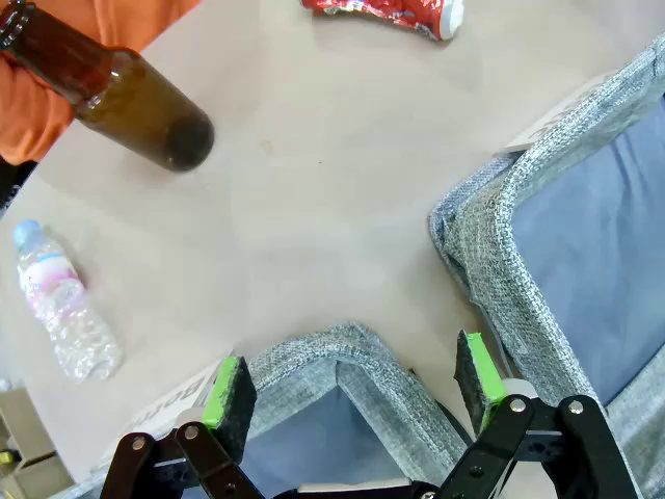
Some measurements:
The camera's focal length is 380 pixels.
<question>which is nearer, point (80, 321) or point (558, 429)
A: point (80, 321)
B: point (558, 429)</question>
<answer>B: point (558, 429)</answer>
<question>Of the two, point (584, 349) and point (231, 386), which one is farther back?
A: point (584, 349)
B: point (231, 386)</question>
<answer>A: point (584, 349)</answer>
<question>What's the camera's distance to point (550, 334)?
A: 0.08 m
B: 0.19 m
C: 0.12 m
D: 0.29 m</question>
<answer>C: 0.12 m</answer>
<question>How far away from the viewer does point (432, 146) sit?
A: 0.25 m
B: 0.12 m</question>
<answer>A: 0.25 m</answer>
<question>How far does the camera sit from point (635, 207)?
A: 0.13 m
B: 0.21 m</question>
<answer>B: 0.21 m</answer>
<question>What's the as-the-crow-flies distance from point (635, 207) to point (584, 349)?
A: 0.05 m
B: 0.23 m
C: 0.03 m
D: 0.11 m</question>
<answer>D: 0.11 m</answer>
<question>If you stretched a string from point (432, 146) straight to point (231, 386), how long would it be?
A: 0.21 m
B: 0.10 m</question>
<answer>A: 0.21 m</answer>
